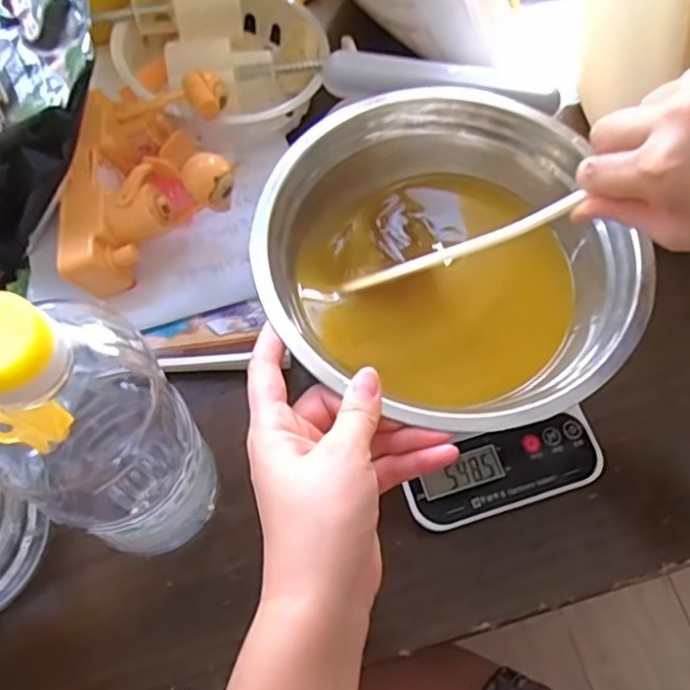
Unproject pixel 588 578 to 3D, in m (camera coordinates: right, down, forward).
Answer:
(0.158, 0.151, 0.419)

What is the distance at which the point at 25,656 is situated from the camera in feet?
1.288

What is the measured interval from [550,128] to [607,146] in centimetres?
12.3

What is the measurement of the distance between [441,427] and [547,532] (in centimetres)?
13.9

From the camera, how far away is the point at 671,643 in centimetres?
78.7

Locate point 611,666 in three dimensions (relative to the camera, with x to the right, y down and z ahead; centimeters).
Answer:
(31.8, 38.4, 77.4)

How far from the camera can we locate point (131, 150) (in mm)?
475

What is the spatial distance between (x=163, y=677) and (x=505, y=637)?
517mm

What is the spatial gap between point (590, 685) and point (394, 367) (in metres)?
0.579

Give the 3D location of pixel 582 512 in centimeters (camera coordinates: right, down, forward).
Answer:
(15.8, 11.1, 43.1)

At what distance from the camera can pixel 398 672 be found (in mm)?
533

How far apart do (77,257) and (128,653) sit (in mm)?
251

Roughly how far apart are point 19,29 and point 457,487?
1.323 ft

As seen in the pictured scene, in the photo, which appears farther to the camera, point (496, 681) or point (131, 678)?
point (496, 681)

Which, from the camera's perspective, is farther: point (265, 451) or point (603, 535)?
point (603, 535)

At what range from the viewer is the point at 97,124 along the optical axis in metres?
0.471

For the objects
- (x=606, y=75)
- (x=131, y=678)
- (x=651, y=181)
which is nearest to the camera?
(x=651, y=181)

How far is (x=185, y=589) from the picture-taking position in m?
0.408

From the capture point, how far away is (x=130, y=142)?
468mm

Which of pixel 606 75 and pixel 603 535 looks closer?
pixel 603 535

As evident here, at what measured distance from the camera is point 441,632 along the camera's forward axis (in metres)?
0.408

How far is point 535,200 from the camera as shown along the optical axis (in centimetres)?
46.0

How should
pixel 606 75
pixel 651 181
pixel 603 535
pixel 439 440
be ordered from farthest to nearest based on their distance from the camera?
pixel 606 75, pixel 603 535, pixel 439 440, pixel 651 181
